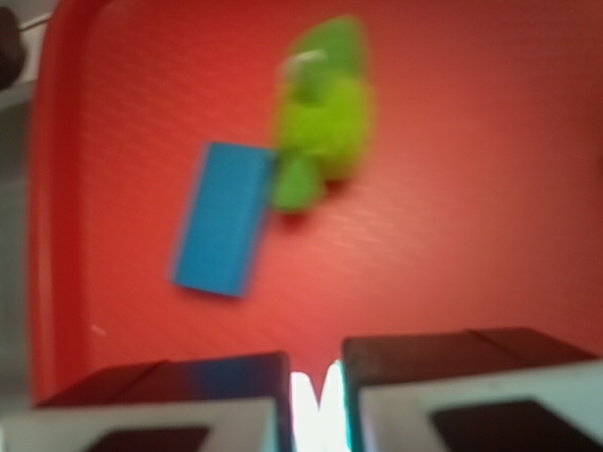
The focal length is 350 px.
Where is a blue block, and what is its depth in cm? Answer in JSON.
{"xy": [231, 198], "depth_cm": 14.2}
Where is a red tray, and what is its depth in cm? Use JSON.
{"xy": [488, 212], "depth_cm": 15.8}
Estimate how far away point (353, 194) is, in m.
0.160
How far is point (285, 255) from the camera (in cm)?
15.6
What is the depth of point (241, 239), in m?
0.140
